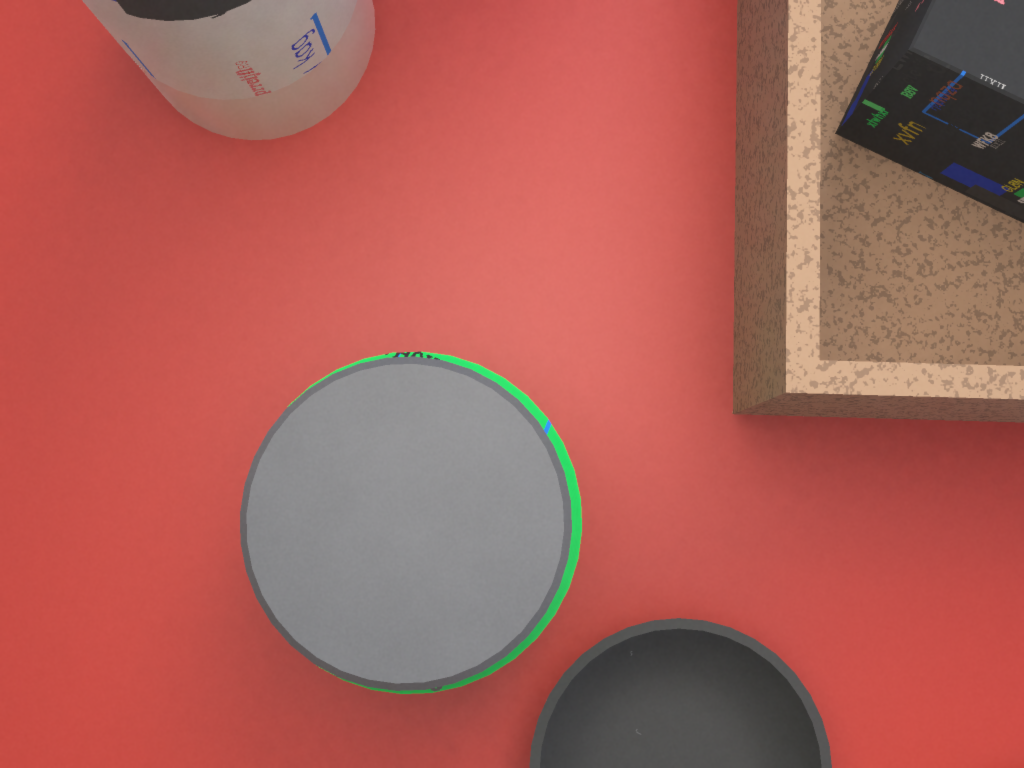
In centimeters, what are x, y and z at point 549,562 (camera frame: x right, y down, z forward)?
(0.9, 4.2, 29.0)

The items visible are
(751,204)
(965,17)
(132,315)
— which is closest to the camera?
(965,17)

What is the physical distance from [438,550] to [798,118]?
145 mm

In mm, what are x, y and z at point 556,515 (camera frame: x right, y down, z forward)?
(10, 31, 291)

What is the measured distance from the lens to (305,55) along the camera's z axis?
0.346 m

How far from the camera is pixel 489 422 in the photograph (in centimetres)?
29.3

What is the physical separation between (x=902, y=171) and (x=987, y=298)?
0.158 feet

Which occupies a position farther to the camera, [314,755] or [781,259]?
[314,755]

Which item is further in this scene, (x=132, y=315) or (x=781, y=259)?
(x=132, y=315)

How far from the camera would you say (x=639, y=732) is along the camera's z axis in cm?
37.4

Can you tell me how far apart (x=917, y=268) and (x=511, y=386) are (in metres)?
0.154

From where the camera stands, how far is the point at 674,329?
0.390 metres

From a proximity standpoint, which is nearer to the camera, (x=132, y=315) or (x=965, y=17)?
(x=965, y=17)

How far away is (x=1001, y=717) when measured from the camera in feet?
1.243

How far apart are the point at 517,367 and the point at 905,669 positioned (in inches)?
5.98

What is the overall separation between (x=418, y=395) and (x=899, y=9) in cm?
20.6

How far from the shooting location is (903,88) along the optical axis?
0.342 meters

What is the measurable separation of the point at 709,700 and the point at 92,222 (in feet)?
0.802

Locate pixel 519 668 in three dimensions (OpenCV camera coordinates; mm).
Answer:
(2, 88, 380)

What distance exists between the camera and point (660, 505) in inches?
15.16

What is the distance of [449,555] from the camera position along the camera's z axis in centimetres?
29.0

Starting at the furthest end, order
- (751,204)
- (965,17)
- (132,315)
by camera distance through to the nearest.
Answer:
1. (132,315)
2. (751,204)
3. (965,17)

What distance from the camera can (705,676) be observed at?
1.228 feet
